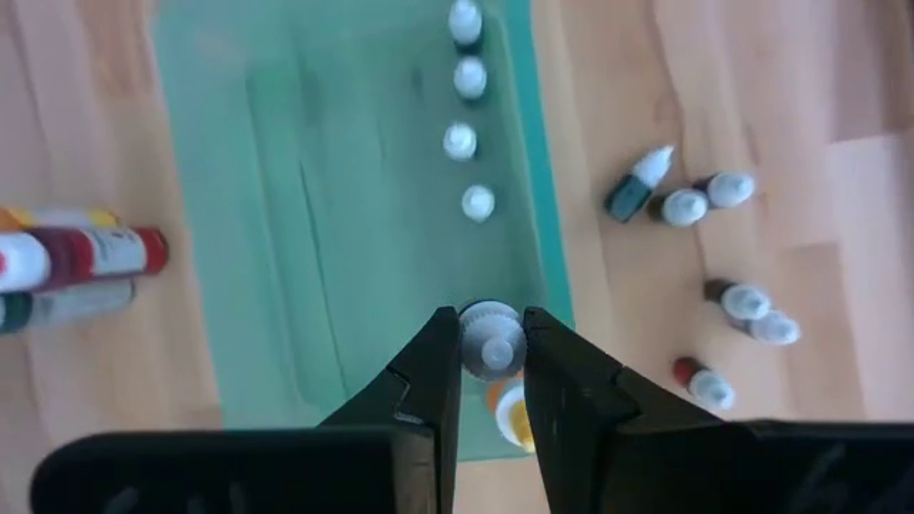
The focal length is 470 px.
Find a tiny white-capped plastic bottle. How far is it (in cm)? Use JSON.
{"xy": [493, 340], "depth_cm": 9.5}
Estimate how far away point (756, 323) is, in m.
0.24
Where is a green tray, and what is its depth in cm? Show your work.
Location: (316, 104)
Opposite edges: (187, 220), (549, 169)
Apparent size = sqrt((549 - 187)**2 + (220 - 169)**2) = 366 px
Actual size ~ 23.7 cm
Depth = focal length * actual size / apparent size = 470 * 23.7 / 366 = 30.4 cm
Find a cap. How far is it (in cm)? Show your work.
Location: (23, 254)
Opposite edges: (25, 233), (25, 289)
Apparent size = 289 - 233 = 56 px
Actual size ~ 2.7 cm
Depth = focal length * actual size / apparent size = 470 * 2.7 / 56 = 22.7 cm
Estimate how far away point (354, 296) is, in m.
0.30
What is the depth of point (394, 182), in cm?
29.0
